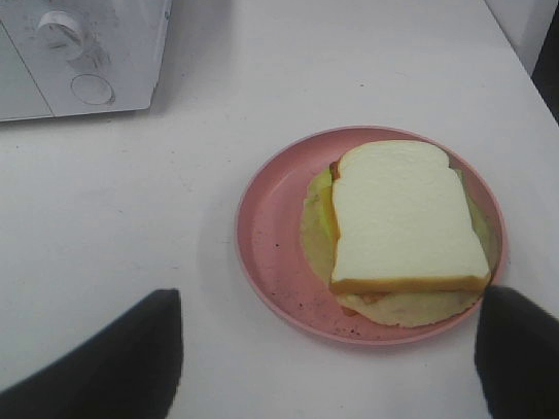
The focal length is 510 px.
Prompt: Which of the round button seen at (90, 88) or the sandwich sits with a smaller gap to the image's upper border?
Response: The round button

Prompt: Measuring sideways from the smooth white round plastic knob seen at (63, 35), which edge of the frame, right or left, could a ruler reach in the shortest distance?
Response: Left

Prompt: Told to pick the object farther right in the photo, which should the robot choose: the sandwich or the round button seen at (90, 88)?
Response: The sandwich

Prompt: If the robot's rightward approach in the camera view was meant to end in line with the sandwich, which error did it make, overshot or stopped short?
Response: Stopped short

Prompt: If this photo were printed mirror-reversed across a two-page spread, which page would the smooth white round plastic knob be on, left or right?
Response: Right

